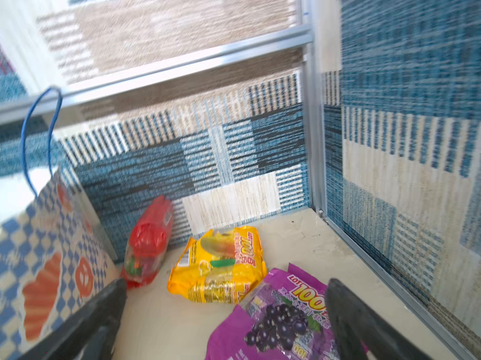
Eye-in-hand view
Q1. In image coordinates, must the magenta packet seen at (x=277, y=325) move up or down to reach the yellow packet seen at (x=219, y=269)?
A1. up

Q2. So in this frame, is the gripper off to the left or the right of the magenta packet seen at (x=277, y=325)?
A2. left

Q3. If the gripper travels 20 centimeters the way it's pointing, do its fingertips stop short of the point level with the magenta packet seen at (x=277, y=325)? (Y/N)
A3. N

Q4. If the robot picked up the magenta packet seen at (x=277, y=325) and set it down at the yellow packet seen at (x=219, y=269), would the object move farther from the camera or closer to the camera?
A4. farther

